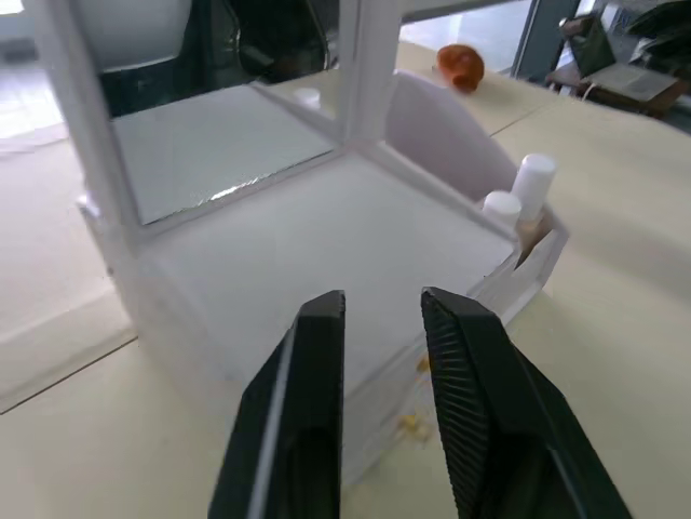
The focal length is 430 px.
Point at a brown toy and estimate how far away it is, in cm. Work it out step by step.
Location: (459, 62)
Edges: (443, 47), (479, 82)
Size in the image = √((479 − 443)² + (82 − 47)²) = 50 px
True size ≈ 8.3 cm
Distance from the camera = focal length × true size / size in the image = 430 × 8.3 / 50 = 71.4 cm
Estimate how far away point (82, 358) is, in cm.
29.8
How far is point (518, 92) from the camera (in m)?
0.687
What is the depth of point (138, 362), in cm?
29.7
